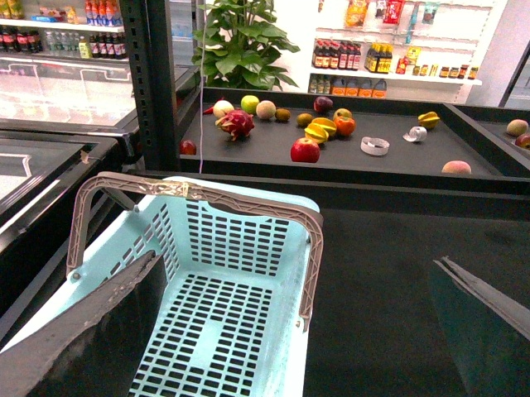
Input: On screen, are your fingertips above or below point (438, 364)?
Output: above
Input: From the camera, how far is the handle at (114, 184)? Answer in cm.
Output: 37.5 centimeters
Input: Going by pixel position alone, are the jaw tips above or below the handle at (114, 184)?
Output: below
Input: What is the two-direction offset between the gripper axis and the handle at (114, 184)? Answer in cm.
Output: left 17.9 centimeters; down 10.0 centimeters
